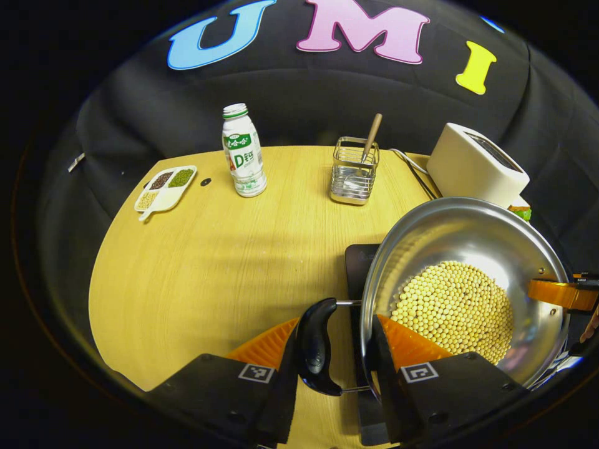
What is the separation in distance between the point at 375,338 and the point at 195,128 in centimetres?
70.3

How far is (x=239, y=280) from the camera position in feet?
0.901

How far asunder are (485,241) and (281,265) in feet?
0.925

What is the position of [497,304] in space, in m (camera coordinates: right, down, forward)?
(0.225, 0.110, 0.126)

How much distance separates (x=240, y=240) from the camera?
32.4 cm

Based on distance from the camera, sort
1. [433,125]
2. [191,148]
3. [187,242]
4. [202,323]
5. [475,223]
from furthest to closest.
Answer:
[191,148], [433,125], [187,242], [202,323], [475,223]

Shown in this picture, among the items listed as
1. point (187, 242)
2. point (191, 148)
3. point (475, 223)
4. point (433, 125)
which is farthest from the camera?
point (191, 148)

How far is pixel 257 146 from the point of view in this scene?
0.320 m

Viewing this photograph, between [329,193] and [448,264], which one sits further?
[329,193]

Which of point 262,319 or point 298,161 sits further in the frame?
point 298,161

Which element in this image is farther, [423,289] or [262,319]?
[262,319]

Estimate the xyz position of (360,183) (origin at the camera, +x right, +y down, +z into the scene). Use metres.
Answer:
(0.105, -0.084, 0.332)

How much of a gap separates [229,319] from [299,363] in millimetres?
185

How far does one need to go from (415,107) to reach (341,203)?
1.430 feet

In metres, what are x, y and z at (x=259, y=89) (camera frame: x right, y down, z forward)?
(-0.137, -0.433, 0.441)

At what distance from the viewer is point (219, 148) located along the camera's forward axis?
22.84 inches

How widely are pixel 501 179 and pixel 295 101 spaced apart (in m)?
0.546

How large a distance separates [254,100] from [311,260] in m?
0.528

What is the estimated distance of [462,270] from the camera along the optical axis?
16.8 cm

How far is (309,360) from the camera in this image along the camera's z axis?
9.0 cm

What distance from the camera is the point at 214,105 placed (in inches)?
18.03

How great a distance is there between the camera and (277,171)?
17.64 inches

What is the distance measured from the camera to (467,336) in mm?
115
